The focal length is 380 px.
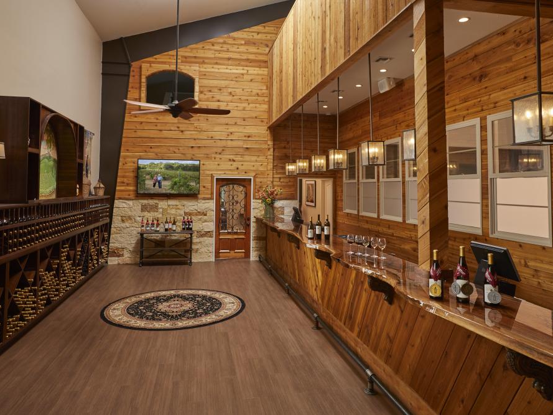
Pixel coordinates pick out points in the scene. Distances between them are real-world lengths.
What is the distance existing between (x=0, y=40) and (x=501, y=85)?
610 centimetres

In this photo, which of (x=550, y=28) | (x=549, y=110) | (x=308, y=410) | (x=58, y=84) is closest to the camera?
(x=549, y=110)

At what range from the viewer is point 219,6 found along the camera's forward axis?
8.93m

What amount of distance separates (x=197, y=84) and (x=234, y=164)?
2179 millimetres

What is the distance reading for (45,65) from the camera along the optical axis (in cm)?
599

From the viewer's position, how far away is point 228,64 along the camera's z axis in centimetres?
956

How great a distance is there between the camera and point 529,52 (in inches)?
163

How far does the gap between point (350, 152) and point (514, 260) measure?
526 centimetres

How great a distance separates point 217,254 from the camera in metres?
9.63

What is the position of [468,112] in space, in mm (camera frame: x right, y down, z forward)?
(2624, -1303, 5124)

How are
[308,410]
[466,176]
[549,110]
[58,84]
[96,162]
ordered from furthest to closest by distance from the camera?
1. [96,162]
2. [58,84]
3. [466,176]
4. [308,410]
5. [549,110]

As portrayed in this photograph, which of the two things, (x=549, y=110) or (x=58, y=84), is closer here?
(x=549, y=110)

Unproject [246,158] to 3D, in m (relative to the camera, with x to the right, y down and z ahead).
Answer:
(-0.76, -1.24, 9.64)

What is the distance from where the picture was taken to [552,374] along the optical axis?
1694 mm

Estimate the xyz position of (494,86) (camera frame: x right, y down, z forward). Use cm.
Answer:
(271, -151, 465)

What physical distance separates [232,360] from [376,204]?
5015 millimetres

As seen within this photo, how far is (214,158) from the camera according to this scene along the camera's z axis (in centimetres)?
949

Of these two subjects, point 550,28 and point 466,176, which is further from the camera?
point 466,176

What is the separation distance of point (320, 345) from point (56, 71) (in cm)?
617

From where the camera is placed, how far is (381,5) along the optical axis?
362 cm

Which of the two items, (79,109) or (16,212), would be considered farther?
(79,109)

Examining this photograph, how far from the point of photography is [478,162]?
16.3 ft

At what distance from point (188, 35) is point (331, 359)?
8.50 meters
